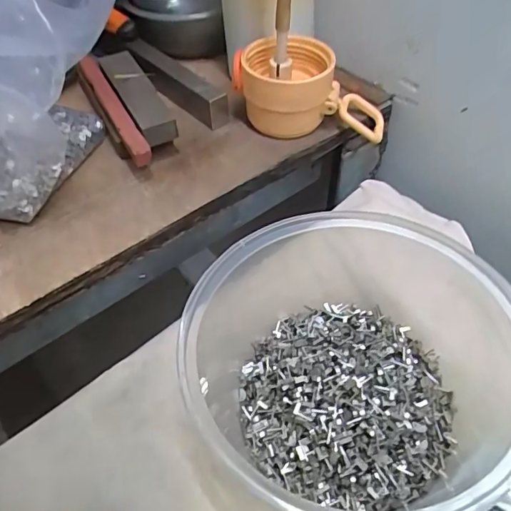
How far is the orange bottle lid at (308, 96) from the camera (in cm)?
34.6
